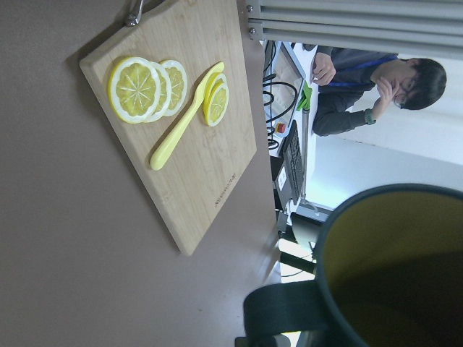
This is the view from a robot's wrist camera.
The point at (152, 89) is 2.6cm above the work surface.
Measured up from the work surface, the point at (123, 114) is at 2.3cm.
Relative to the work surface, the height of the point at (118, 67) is 2.2cm.
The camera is 24.1cm above the work surface.
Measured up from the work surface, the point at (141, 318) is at 0.0cm.
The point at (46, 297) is 0.0cm above the work surface.
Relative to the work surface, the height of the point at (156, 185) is 1.6cm.
